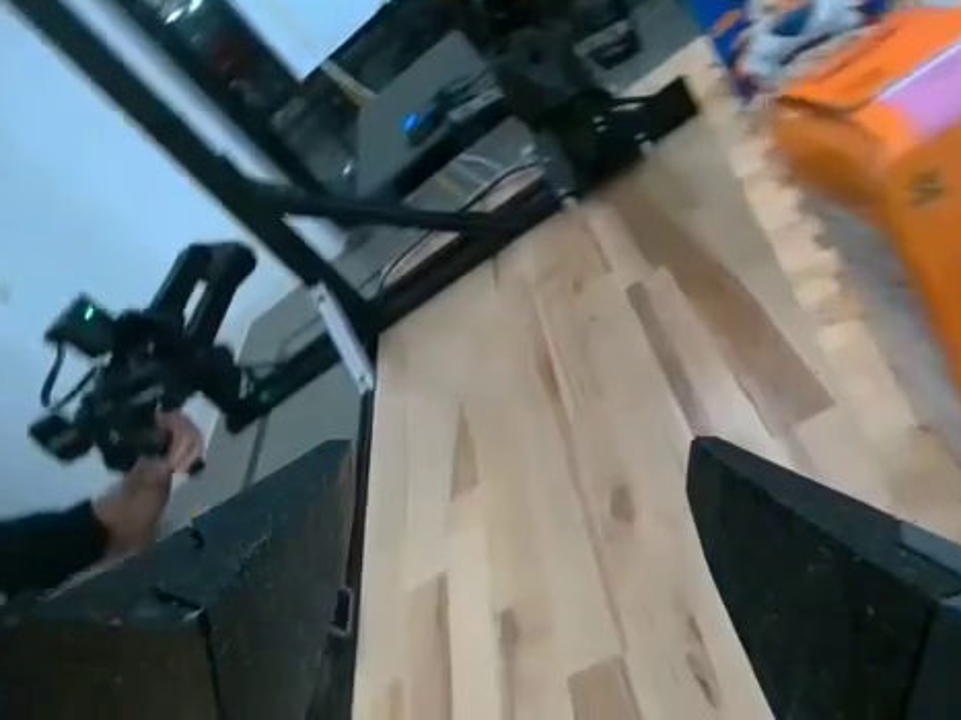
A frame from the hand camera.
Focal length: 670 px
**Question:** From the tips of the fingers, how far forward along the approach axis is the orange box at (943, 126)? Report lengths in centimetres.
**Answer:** 3.7 centimetres

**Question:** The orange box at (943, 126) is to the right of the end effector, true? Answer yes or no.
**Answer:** Yes

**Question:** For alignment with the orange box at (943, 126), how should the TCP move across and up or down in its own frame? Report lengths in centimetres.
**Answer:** 8.0 centimetres right / 5.1 centimetres up

